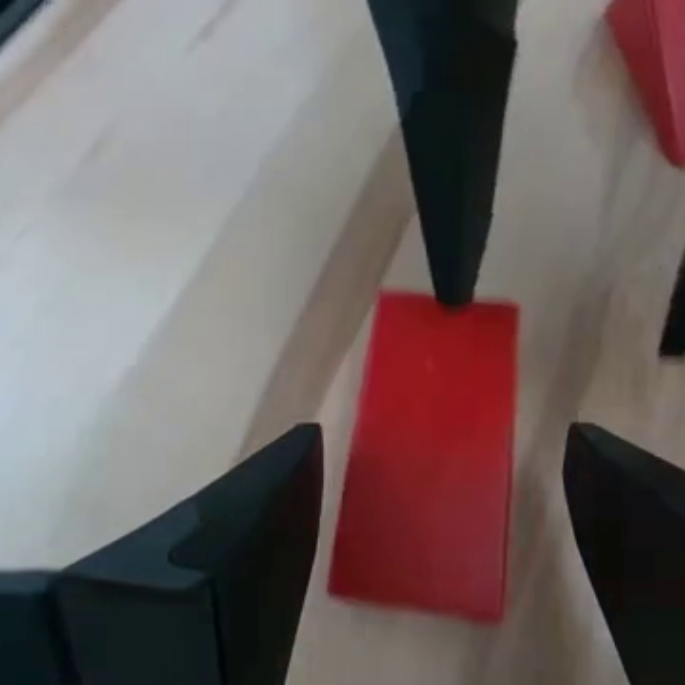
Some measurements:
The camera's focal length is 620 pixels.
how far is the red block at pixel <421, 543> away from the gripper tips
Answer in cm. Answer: 1.7 cm
